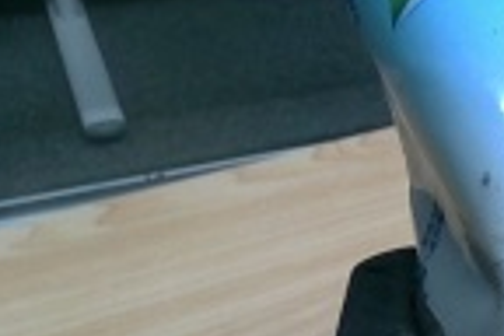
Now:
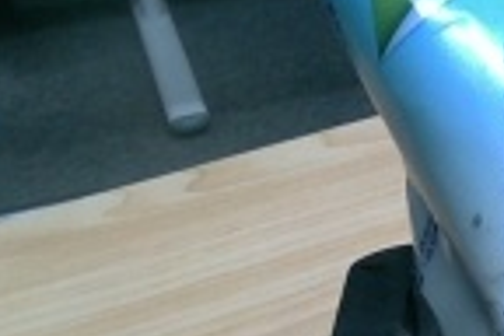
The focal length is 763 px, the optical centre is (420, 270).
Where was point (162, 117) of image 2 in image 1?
[77, 122]
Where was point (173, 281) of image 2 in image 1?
[79, 318]
